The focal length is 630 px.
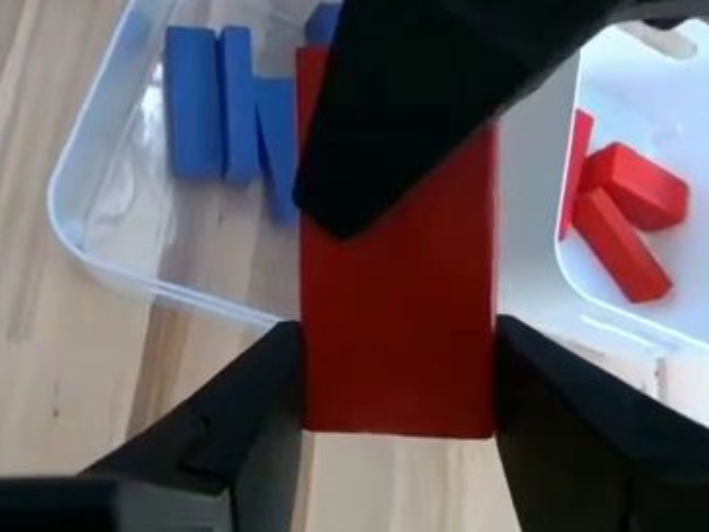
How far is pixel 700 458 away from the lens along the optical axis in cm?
6.3

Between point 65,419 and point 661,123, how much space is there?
41.3 cm

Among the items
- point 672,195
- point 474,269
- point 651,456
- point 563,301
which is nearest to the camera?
point 651,456

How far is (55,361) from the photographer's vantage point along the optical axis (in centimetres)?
27.3

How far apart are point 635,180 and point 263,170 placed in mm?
228

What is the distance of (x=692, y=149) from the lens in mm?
414

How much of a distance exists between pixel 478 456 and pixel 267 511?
11.32 inches

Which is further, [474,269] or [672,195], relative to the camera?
[672,195]

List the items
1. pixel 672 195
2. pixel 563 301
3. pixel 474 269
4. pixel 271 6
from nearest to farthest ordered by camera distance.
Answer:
pixel 474 269 → pixel 563 301 → pixel 271 6 → pixel 672 195

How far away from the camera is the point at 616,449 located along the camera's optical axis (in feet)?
0.21

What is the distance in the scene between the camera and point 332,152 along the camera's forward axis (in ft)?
0.29

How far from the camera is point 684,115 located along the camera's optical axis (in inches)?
16.77

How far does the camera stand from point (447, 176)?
0.10 metres

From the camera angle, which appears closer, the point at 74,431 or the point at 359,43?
the point at 359,43

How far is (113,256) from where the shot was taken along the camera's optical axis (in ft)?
0.96

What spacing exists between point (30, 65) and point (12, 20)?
25 mm

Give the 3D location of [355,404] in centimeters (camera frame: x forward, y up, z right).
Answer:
(10.0, -2.2, 0.0)

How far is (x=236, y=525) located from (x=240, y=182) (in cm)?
26.0

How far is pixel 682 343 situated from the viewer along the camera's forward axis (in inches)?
12.72

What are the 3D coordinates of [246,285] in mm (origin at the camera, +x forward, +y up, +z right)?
(314, -9, -54)

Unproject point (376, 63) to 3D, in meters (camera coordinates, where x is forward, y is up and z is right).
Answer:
(0.076, 0.025, 0.003)

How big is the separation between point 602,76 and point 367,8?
40.1 cm

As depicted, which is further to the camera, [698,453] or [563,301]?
[563,301]
